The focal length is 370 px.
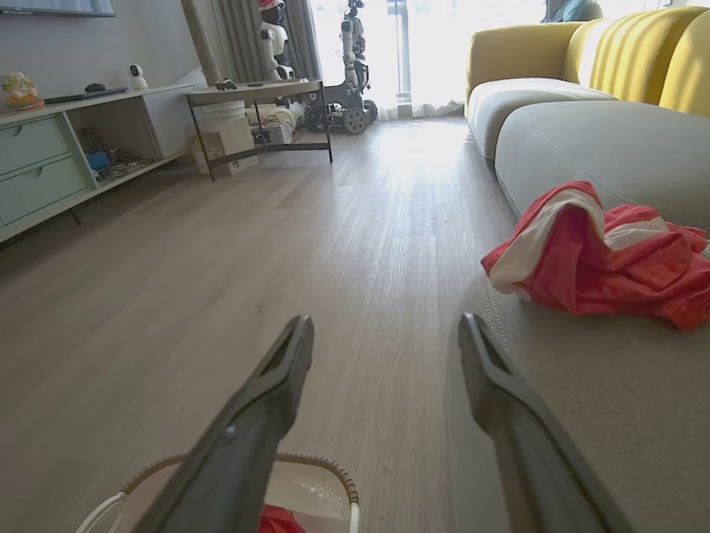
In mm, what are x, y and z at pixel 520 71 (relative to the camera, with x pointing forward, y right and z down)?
(2432, 1130, -1336)

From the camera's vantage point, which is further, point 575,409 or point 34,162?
point 34,162

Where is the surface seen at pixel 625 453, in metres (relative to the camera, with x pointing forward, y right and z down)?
(0.225, 0.175, 0.122)

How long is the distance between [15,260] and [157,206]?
2.021ft

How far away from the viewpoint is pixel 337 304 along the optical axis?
102.7 cm

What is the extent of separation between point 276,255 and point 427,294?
58.8 cm

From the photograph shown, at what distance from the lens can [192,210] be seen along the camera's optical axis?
187.4cm

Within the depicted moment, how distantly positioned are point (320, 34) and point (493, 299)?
3767 mm

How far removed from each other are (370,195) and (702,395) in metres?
1.601

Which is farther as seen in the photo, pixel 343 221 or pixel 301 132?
pixel 301 132

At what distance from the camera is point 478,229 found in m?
1.312

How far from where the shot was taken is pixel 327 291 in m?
1.089

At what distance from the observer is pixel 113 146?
212.4 centimetres

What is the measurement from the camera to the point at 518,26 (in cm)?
234.7

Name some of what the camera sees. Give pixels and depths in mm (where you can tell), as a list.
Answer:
- garment [605, 259]: 270 mm
- metal table [251, 113]
- seat [685, 415]: 229 mm

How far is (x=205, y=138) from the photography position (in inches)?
87.70

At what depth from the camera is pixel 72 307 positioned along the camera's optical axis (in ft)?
3.903

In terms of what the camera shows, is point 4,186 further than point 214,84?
No
